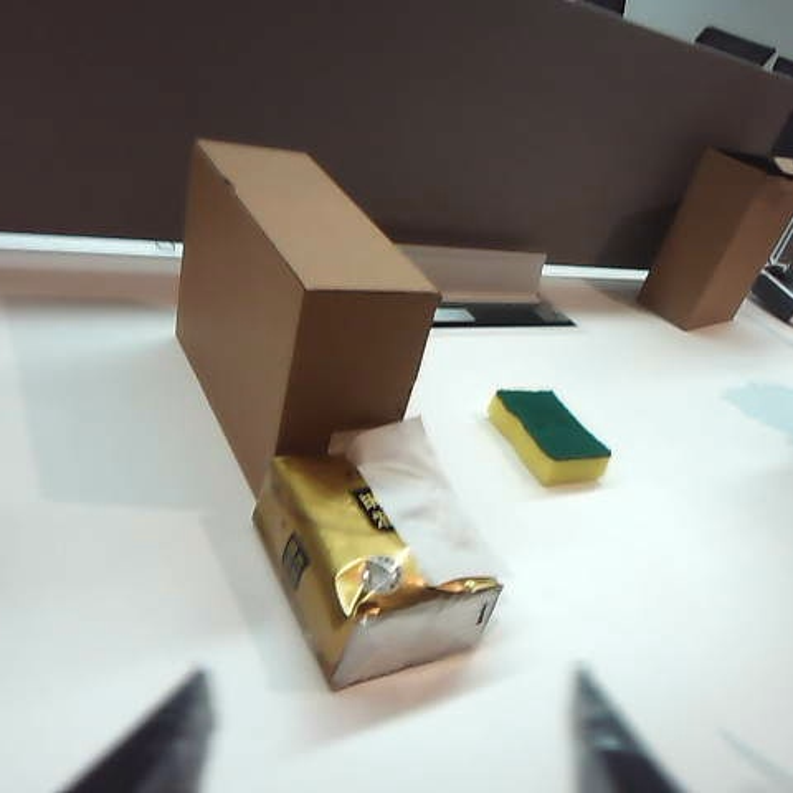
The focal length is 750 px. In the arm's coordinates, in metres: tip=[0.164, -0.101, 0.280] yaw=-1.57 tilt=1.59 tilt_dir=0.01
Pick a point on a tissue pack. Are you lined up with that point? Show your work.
Tissue pack: pixel (374, 620)
Spot straight below the gripper: below the image
Gap right in the image ≈ 0.013 m
Gap up in the image ≈ 0.226 m
Image right, in the arm's axes = (cos(yaw), sin(yaw)) = (cos(-1.57), sin(-1.57)) = (0.001, -1.000)
Image up, in the arm's axes = (-sin(yaw), cos(yaw)) = (1.000, 0.001)
Move = gap right · image right + gap up · image up = 0.013 · (0.001, -1.000) + 0.226 · (1.000, 0.001) = (0.226, -0.013) m
Target = tip + move = (0.164, -0.101) + (0.226, -0.013) = (0.390, -0.114) m
Distance to move = √(0.226² + (-0.013)²) = 0.226 m
Lined up (within 0.02 m)? 0.226 ≥ 0.02, so no
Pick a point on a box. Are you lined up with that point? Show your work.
Box: pixel (304, 313)
Spot straight below the gripper: below the image
Gap right in the image ≈ -0.062 m
Gap up in the image ≈ 0.331 m
Image right, in the arm's axes = (cos(yaw), sin(yaw)) = (cos(-1.57), sin(-1.57)) = (0.001, -1.000)
Image up, in the arm's axes = (-sin(yaw), cos(yaw)) = (1.000, 0.001)
Move = gap right · image right + gap up · image up = -0.062 · (0.001, -1.000) + 0.331 · (1.000, 0.001) = (0.331, 0.062) m
Target = tip + move = (0.164, -0.101) + (0.331, 0.062) = (0.495, -0.039) m
Distance to move = √(0.331² + 0.062²) = 0.337 m
Lined up (within 0.02 m)? 0.337 ≥ 0.02, so no
